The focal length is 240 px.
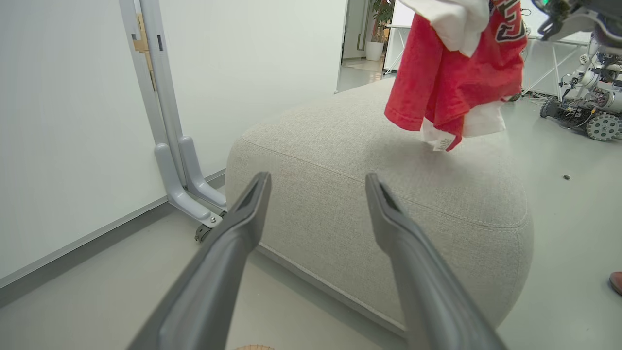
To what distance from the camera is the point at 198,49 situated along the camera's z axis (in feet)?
2.086

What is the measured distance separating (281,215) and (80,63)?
495mm

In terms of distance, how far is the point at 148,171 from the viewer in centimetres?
62.1

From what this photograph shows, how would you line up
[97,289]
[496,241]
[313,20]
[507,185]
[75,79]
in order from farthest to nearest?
[313,20], [97,289], [75,79], [507,185], [496,241]

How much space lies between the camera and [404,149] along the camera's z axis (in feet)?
1.325

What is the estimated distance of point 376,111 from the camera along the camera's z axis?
559 mm

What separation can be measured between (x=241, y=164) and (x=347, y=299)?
32.6cm

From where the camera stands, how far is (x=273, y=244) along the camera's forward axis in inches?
18.87

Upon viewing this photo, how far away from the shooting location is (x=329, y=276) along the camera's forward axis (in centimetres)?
42.8

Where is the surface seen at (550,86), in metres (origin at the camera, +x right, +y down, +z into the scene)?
(2.327, -0.788, 2.189)

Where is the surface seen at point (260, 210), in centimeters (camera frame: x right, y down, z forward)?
(-1.8, 1.5, 8.5)

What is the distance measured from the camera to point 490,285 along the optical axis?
295mm

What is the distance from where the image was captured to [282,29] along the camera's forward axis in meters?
0.884

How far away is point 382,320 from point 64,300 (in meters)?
0.656

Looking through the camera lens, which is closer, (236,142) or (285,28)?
(236,142)

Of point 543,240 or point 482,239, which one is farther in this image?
point 543,240

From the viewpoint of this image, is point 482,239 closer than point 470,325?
No

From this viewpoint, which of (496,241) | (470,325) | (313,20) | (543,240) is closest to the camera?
(470,325)

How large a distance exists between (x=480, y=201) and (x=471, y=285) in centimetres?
11.1

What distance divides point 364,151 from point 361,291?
238 millimetres

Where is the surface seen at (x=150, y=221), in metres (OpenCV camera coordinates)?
(-0.474, 0.159, 0.689)

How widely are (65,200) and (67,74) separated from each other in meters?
0.261

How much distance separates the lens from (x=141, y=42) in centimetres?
52.2
